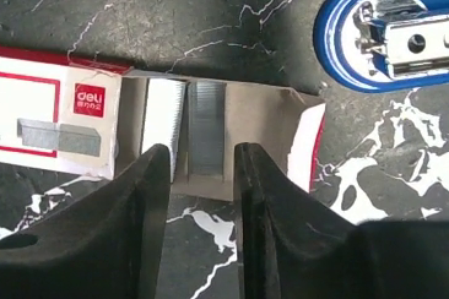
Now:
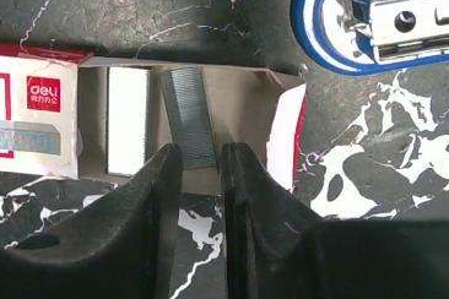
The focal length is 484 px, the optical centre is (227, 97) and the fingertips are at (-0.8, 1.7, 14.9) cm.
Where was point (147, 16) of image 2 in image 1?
[184, 33]
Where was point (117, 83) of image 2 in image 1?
[154, 94]
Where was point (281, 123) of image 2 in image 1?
[302, 137]
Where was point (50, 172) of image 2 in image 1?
[88, 172]
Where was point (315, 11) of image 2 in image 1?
[336, 34]
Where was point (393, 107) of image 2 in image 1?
[404, 123]
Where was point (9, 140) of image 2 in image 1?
[53, 140]
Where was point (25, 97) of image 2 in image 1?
[72, 102]
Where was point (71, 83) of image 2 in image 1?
[115, 92]
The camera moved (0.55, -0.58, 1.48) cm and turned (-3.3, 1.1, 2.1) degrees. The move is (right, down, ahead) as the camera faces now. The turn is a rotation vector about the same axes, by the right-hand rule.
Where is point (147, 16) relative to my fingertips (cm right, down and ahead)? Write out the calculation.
Match in image 1: (184, 33)
Lens distortion: small
Without the rotation = (184, 33) rotated by (3.3, -1.1, -2.1) degrees = (171, 6)
Shift in x = 171 - 147 = 24 px
Pixels from centre = 171 - 227 = -56 px
Depth = (focal length · move right - pixels from centre · move ahead) / shift = (484 · 0.55 - (-56) · 1.48) / 24 = (266.2 - (-82.88)) / 24 = 349.08 / 24 = 14.5 cm
Right of the camera = (x - centre x) · depth / focal length = (147 - 227) · 14.5 / 484 = -2.4 cm
Down from the camera = (y - centre y) · depth / focal length = (16 - 97) · 14.5 / 484 = -2.4 cm
Offset = (right, down, depth) - fingertips = (-2.4, -2.4, 14.5) - (-0.8, 1.7, 14.9) = (-1.6, -4.1, -0.4) cm
Between the fingers? no
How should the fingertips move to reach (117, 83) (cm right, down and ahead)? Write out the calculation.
Match in image 1: (154, 94)
Lens distortion: small
Without the rotation = (154, 94) rotated by (3.3, -1.1, -2.1) degrees = (144, 69)
Shift in x = 144 - 117 = 27 px
Pixels from centre = 144 - 227 = -83 px
Depth = (focal length · move right - pixels from centre · move ahead) / shift = (484 · 0.55 - (-83) · 1.48) / 27 = (266.2 - (-122.84)) / 27 = 389.04 / 27 = 14.4 cm
Right of the camera = (x - centre x) · depth / focal length = (117 - 227) · 14.4 / 484 = -3.3 cm
Down from the camera = (y - centre y) · depth / focal length = (83 - 97) · 14.4 / 484 = -0.4 cm
Offset = (right, down, depth) - fingertips = (-3.3, -0.4, 14.4) - (-0.8, 1.7, 14.9) = (-2.5, -2.1, -0.5) cm
Between the fingers? maybe
